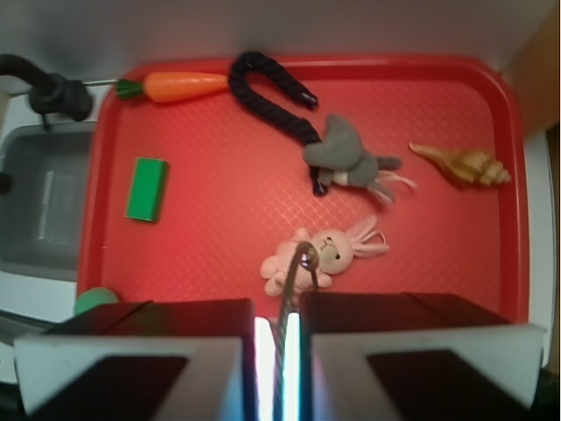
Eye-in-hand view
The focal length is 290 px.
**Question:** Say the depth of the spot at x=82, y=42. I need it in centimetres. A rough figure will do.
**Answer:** about 30 centimetres

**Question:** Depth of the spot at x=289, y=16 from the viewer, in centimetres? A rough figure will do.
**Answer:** about 25 centimetres

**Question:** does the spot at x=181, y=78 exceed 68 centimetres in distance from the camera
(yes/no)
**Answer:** no

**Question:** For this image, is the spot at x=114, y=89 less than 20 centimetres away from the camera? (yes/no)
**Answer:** no

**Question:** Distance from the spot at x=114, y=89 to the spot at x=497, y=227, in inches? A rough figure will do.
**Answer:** about 17 inches

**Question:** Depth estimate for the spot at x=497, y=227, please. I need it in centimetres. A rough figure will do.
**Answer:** about 25 centimetres

